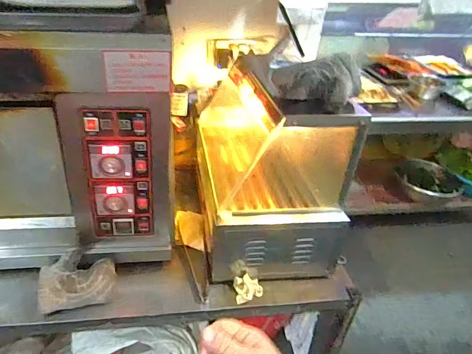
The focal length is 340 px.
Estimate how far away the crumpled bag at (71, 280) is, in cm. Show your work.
Edges: (37, 281), (116, 281)
Actual size ≈ 19.4 cm
Size in pixels = 116 − 37 = 79 px
Distance = focal length × actual size ÷ size in pixels = 340 × 19.4 ÷ 79 = 83.5 cm
